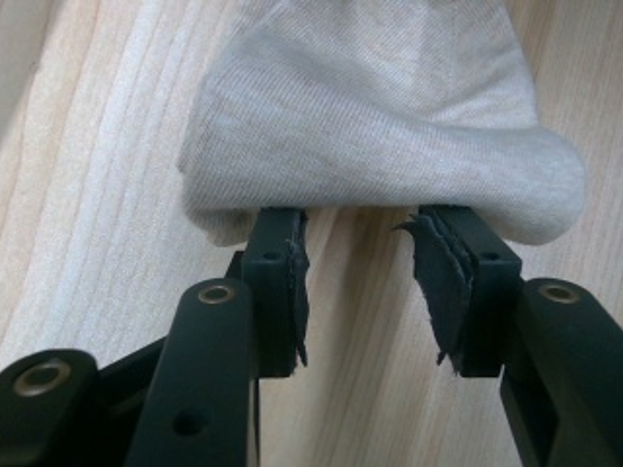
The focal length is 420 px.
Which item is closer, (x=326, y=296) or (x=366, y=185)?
(x=366, y=185)

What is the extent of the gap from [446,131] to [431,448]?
0.084 metres

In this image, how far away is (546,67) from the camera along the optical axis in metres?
0.129

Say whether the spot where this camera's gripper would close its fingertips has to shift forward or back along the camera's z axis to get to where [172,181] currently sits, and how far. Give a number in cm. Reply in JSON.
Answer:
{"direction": "forward", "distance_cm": 2.1}

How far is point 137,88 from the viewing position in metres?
0.134

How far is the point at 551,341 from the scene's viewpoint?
0.196 feet

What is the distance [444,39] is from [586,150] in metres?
0.057

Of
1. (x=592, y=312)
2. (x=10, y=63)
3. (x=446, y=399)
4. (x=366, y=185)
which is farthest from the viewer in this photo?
(x=10, y=63)

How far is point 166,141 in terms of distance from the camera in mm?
131

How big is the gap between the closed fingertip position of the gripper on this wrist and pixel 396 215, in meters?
0.023

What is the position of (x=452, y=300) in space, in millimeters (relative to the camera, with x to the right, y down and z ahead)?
(27, 13, 80)

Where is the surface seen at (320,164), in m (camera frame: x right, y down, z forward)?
(0.002, -0.014, 0.085)

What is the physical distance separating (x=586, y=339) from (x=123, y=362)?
7.2 centimetres

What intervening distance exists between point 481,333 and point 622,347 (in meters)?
0.023

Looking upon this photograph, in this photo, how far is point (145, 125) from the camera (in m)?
0.132

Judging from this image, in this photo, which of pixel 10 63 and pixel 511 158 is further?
pixel 10 63

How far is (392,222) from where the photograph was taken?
0.124 metres

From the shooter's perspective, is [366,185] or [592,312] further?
[366,185]

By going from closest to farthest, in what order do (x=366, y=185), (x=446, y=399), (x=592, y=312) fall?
(x=592, y=312)
(x=366, y=185)
(x=446, y=399)

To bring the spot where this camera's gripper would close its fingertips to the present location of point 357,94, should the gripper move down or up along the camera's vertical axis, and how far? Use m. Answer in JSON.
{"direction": "up", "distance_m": 0.024}

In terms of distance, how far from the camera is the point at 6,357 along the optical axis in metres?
0.122

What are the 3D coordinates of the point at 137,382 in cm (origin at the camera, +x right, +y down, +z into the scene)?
(-2.8, 2.4, 6.9)

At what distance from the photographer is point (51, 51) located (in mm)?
138

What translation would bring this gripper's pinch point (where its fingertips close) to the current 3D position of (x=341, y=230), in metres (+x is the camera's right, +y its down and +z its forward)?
(-0.001, 0.004, 0.017)

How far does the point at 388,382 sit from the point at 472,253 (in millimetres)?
57

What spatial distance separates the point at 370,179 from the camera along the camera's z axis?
0.085 meters

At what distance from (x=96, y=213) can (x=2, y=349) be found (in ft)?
0.149
